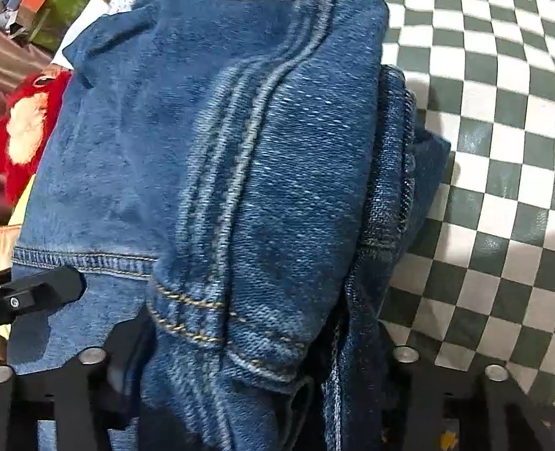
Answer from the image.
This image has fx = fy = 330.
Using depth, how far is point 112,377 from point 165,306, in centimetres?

2.5cm

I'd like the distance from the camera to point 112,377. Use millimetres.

69mm

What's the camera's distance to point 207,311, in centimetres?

6.7cm

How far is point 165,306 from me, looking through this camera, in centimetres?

7.1cm

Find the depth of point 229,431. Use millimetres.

66mm

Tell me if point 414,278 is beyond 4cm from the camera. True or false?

true

